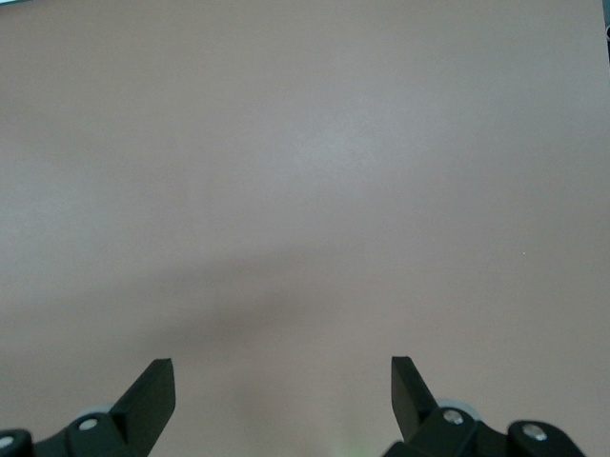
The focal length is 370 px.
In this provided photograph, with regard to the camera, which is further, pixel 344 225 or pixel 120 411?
pixel 344 225

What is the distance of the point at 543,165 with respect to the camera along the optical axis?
25.40 inches

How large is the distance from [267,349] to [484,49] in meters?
0.650

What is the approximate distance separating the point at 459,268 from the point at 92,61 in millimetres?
731

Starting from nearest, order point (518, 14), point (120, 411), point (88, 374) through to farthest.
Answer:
point (120, 411) → point (518, 14) → point (88, 374)

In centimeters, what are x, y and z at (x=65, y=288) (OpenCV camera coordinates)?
(-43.7, 10.7, 66.0)

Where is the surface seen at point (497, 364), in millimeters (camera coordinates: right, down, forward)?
(354, 251, 682)

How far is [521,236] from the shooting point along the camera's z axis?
65.9cm

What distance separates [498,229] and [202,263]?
1.745 ft

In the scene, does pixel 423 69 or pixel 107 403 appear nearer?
pixel 423 69

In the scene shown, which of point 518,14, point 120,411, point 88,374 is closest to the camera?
point 120,411

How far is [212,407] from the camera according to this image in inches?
27.09

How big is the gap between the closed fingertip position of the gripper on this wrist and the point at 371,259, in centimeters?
51.2

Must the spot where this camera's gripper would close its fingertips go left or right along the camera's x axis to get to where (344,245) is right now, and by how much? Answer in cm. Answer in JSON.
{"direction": "right", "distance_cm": 7.7}

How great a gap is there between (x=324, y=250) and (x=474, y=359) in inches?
13.63

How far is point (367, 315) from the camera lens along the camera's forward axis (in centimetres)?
67.1

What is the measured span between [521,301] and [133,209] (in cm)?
71.8

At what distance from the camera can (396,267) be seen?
0.662 m

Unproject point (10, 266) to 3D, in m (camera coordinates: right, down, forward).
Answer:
(-0.531, 0.065, 0.654)

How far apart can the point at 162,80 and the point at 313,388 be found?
2.007 ft

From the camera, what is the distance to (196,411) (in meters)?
0.689

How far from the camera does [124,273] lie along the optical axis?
658 millimetres

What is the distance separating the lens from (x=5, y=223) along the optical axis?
64.5cm

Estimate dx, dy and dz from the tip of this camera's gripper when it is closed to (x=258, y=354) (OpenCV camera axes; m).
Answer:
(-0.079, 0.170, 0.515)

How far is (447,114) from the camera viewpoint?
634mm

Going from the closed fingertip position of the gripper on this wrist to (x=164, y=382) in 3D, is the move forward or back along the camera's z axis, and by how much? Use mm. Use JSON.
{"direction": "back", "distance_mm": 21}
